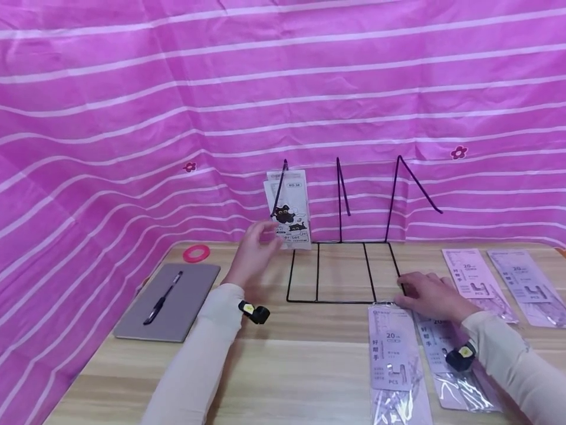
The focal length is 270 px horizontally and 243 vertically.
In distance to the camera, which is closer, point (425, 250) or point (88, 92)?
point (88, 92)

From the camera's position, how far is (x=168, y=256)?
756 mm

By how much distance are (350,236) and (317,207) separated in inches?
5.49

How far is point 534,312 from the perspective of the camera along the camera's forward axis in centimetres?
49.7

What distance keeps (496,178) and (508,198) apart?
7.0 cm

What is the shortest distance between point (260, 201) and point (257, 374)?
0.38 meters

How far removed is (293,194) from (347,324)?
0.30m

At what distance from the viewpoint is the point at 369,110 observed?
0.52m

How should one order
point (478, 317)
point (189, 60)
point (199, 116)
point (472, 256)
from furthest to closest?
1. point (472, 256)
2. point (199, 116)
3. point (189, 60)
4. point (478, 317)

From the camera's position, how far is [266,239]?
643mm

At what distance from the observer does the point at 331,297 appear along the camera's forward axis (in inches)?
23.28

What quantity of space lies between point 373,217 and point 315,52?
41.5 centimetres

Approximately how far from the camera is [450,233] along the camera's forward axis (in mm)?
671

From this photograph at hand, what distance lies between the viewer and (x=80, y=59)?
40.5 centimetres

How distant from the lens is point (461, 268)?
0.61 metres

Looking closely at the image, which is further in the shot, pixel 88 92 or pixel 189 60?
pixel 189 60

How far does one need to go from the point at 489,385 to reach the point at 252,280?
42.4 centimetres

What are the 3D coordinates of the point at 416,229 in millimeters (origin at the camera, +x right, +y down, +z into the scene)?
(337, 49, 674)

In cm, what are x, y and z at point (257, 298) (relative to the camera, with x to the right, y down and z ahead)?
(-5.7, 21.2, 61.3)

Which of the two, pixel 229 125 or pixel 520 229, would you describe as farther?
pixel 520 229

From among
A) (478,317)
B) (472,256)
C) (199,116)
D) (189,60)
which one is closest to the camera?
(478,317)

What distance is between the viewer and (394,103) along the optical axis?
0.51 m

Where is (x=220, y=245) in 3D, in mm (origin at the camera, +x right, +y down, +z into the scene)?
(-173, 101, 777)
